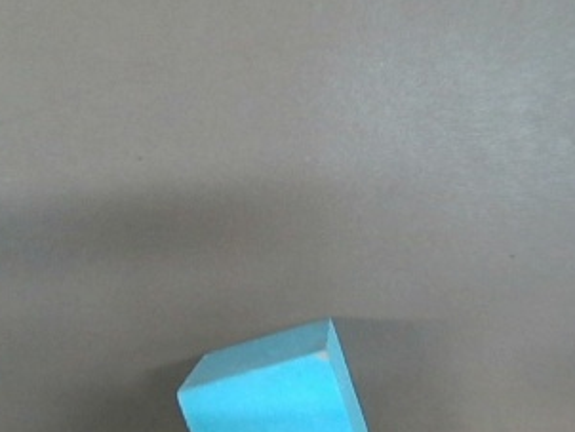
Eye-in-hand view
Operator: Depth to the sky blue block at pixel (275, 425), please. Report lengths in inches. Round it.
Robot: 11
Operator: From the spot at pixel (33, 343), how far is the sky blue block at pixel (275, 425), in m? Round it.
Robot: 0.13
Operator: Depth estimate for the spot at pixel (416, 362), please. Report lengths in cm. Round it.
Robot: 33
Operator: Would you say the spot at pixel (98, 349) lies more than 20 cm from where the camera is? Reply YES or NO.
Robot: YES
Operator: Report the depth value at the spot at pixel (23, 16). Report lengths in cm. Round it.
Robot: 33
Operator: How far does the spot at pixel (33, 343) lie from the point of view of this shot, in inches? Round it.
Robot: 14
